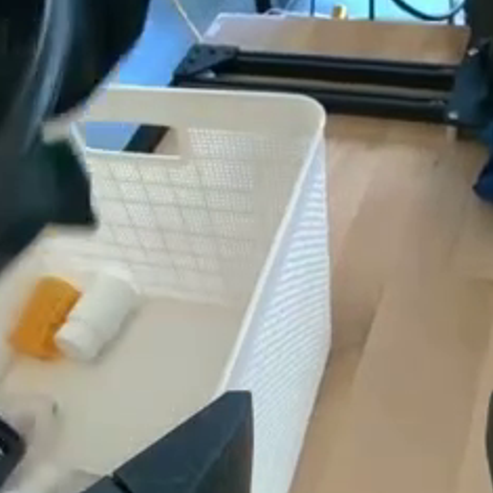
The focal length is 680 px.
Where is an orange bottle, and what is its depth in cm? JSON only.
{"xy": [47, 315], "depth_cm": 57.3}
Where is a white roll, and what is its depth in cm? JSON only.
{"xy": [99, 313], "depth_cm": 56.2}
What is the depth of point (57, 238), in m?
0.57
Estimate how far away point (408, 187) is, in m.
0.65
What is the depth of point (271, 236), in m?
0.49
